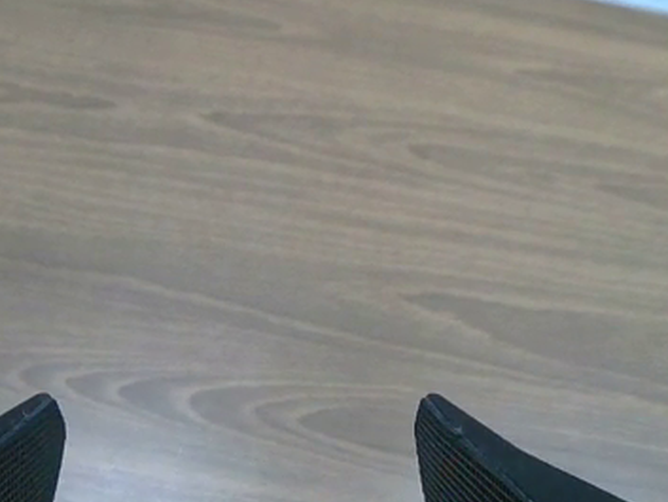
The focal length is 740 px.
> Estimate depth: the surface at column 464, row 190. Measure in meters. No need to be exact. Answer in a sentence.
In camera coordinates, the surface at column 464, row 190 has a depth of 0.44 meters.
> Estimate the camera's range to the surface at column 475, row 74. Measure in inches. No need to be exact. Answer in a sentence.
From the lens, the surface at column 475, row 74 is about 19 inches away.
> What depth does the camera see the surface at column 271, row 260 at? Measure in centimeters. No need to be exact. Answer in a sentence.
The distance from the camera to the surface at column 271, row 260 is 40 centimeters.
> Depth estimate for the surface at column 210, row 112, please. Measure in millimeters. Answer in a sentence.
The camera is separated from the surface at column 210, row 112 by 436 millimeters.
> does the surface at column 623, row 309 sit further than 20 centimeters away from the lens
yes
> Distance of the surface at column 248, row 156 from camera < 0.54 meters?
yes
